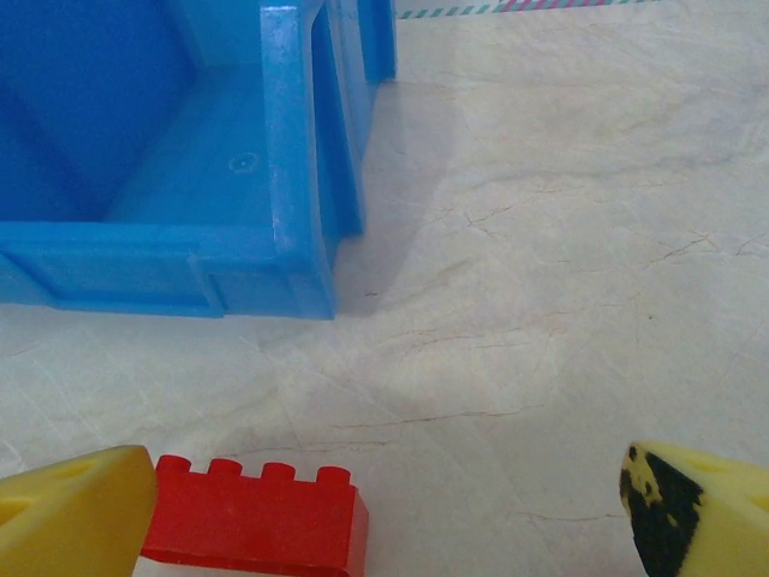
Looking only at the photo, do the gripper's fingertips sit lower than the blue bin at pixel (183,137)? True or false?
True.
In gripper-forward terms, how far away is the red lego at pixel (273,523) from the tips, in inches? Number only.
0.5
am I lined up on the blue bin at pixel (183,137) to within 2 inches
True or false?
False.
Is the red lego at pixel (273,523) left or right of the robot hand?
left
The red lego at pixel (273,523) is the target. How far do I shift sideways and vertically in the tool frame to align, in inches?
left by 1.1, down by 1.3
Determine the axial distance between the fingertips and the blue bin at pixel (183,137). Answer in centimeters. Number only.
22.3
